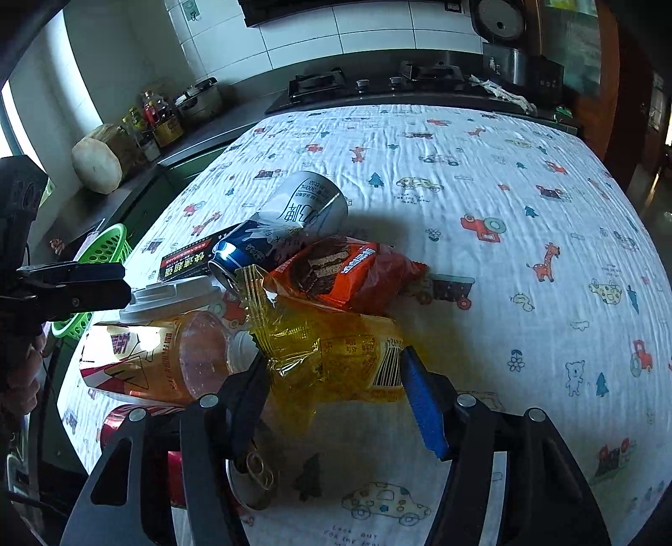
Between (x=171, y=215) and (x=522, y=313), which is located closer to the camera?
(x=522, y=313)

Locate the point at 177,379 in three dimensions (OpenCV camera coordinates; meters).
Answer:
(-0.088, 0.052, 0.118)

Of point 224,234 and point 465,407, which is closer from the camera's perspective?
point 465,407

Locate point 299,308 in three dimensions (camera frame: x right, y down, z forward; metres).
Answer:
(-0.015, 0.010, 0.108)

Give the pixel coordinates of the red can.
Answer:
(177, 454)

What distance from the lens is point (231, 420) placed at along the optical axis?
0.068m

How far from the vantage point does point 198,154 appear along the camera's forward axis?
71.5cm

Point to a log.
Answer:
[101, 160]

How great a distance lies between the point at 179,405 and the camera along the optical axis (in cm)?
11.9

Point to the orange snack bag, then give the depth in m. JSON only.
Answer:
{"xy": [345, 274], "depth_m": 0.138}

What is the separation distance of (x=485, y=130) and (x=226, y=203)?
43.5cm

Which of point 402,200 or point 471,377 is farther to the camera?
point 402,200

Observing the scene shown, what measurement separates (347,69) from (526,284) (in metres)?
1.187

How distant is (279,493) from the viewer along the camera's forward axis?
119 mm

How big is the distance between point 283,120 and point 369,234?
0.474 m

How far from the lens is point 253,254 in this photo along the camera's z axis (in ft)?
0.522

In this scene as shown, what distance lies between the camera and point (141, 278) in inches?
10.82

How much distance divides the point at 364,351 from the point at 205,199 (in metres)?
0.364

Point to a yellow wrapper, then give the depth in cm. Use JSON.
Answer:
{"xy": [336, 347], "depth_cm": 10.1}

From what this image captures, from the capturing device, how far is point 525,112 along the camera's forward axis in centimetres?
49.8

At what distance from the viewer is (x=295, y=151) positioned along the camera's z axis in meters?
0.373
